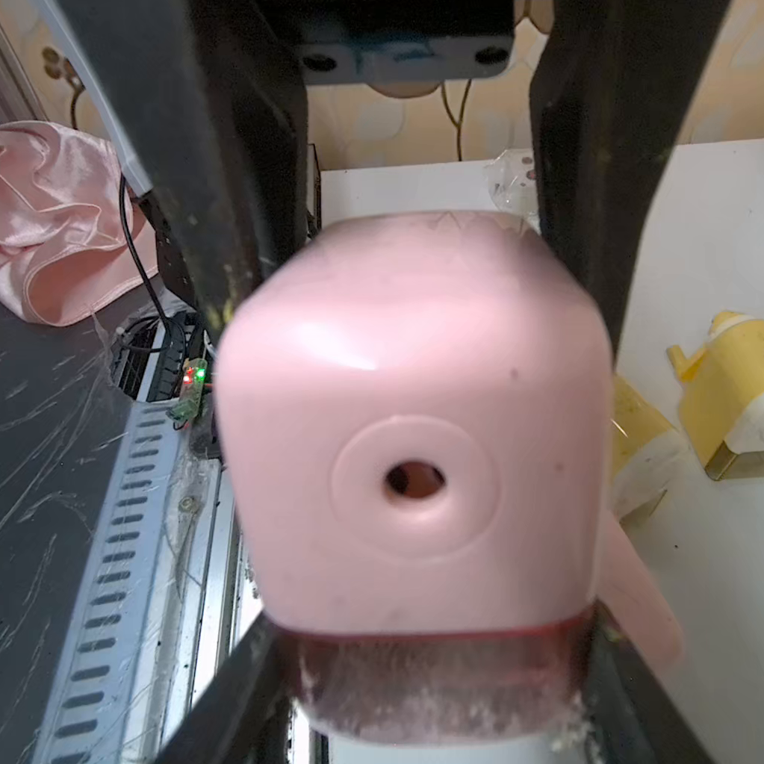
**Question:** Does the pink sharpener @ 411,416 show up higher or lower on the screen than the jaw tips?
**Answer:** higher

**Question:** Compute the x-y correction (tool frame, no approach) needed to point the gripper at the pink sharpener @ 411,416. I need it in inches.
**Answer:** 0.1 left, 2.1 up

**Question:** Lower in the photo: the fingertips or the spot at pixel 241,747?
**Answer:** the spot at pixel 241,747

